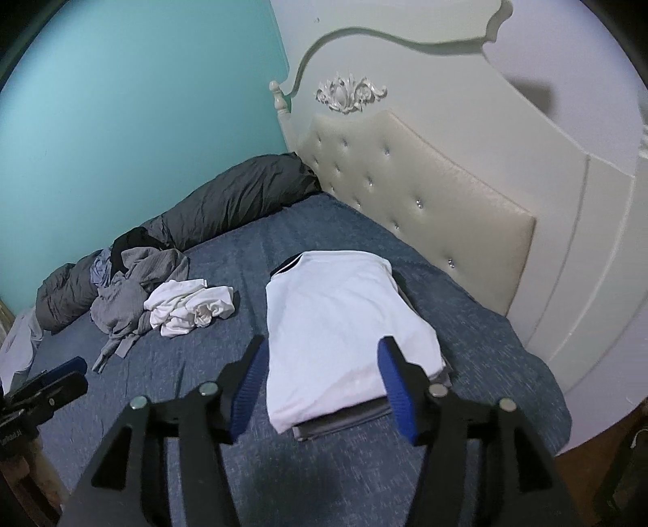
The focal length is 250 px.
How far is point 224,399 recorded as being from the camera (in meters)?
0.074

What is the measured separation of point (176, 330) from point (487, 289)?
0.724m

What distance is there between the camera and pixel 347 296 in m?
0.386

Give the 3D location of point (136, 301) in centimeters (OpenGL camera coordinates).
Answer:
(-62.4, -7.2, -65.8)

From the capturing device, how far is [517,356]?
0.994ft

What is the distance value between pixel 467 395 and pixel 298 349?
0.844ft

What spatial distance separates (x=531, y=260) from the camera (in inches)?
10.18

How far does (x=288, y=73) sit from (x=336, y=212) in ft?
2.665

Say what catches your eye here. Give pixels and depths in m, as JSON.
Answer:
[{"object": "crumpled white garment", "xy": [190, 306], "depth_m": 0.563}, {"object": "tufted cream headboard", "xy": [425, 194], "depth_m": 0.438}, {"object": "dark grey bolster", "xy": [227, 202], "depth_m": 0.885}, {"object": "blue bedspread", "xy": [251, 478], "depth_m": 0.286}, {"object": "grey knitted garment", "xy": [133, 292], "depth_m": 0.679}]

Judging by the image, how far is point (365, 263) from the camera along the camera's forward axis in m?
0.440

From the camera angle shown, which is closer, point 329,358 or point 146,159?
point 329,358

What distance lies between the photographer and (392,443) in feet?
0.919

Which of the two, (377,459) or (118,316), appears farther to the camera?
(118,316)

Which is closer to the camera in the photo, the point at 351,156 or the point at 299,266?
the point at 299,266

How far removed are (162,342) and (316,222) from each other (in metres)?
0.605

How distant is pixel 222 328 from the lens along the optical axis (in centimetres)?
57.2

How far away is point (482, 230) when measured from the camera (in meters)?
0.335

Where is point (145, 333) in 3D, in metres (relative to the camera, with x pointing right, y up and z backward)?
(-0.554, -0.166, -0.618)
